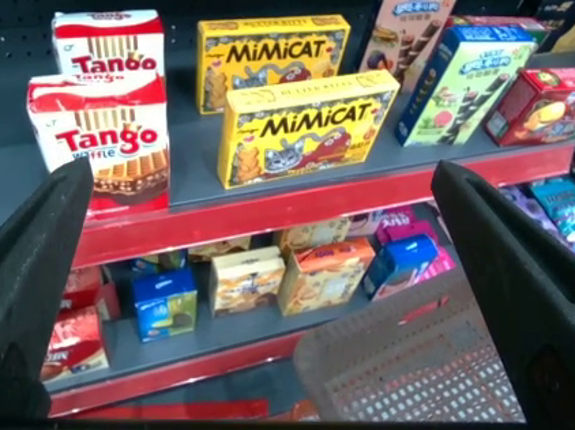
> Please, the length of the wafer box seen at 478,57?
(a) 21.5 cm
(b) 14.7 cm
b
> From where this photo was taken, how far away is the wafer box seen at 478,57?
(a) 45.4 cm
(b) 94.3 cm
a
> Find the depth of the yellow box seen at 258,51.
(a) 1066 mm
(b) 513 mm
b
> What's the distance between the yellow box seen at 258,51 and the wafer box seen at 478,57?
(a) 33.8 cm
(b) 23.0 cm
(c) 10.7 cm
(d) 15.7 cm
b
